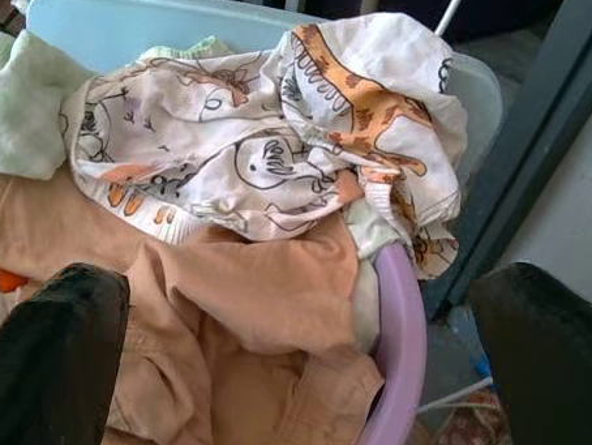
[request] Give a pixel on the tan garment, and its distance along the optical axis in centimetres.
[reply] 235,337, 26cm
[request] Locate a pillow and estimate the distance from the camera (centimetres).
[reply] The camera can't see the pillow from here.
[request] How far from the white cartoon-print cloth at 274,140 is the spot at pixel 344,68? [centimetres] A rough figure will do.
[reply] ~6cm
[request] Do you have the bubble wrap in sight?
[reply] no
